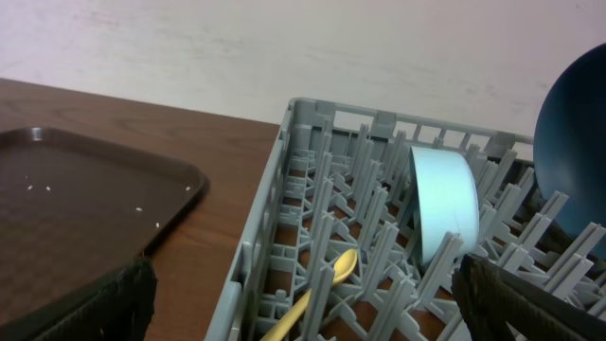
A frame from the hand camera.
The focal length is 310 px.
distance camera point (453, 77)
The camera sees point (453, 77) at a depth of 55.4 centimetres.
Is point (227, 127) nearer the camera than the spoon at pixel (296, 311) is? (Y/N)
N
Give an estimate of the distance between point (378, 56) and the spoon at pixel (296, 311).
As the crow flies, point (378, 56) to the spoon at pixel (296, 311) is 46.2 centimetres.
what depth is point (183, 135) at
Point (183, 135) appears at a camera distance of 52.4 centimetres.
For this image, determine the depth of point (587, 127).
Point (587, 127) appears at a camera distance of 33.6 centimetres.
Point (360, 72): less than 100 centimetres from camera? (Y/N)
Y
